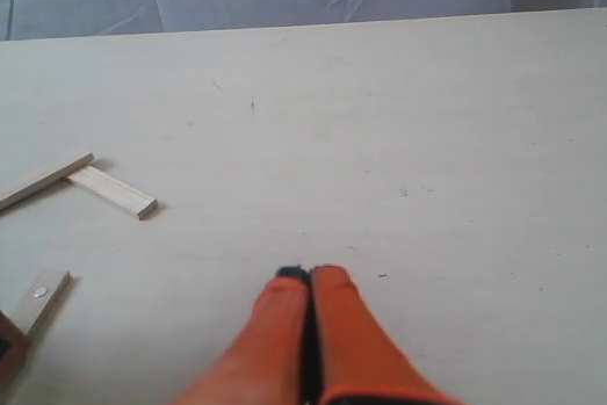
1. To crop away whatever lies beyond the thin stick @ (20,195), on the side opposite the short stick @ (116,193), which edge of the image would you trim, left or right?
Left
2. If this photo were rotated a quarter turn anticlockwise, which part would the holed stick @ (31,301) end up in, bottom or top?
Bottom
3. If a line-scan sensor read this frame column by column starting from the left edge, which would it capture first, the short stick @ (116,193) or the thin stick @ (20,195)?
The thin stick
